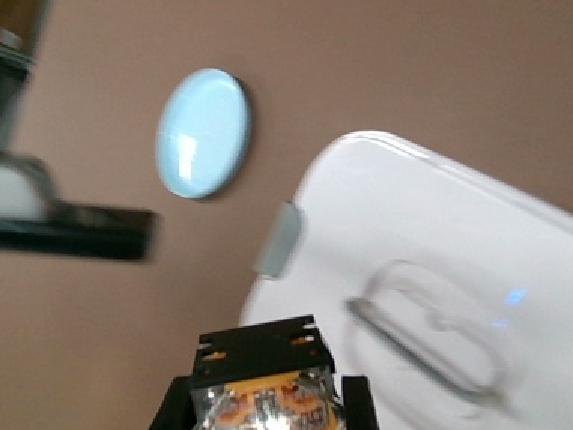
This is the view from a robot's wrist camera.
Prompt: In this image, which is closer: the orange switch @ (269,417) or point (400,84)?
Response: orange switch @ (269,417)

Prompt: Could you estimate how much farther point (399,35) is from the camera than point (345,426) in centimetres? Number only.
Response: 49.5

Prompt: How far does the camera sit from point (321,391) in centimetres? Number only.
Response: 14.7

Prompt: Point (236,260) further away than point (453,253)?
Response: Yes

Prompt: Please verify whether the lens is less than 90 cm from point (466,155).
Response: Yes

Prompt: Judging from the image, how far is the orange switch @ (269,417) from point (453,253) in centimetres? Number only.
Response: 26.8

